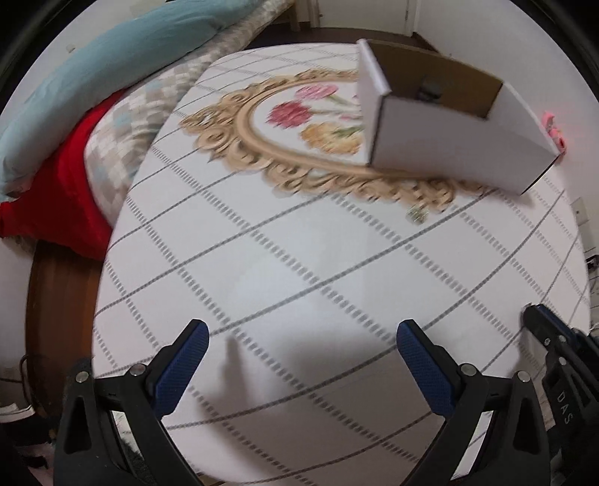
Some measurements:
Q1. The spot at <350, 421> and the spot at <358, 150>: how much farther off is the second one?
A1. Estimated 62 mm.

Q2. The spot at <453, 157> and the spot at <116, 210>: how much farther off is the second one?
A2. Estimated 103 mm.

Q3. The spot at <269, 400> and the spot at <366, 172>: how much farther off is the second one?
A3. Estimated 46 mm.

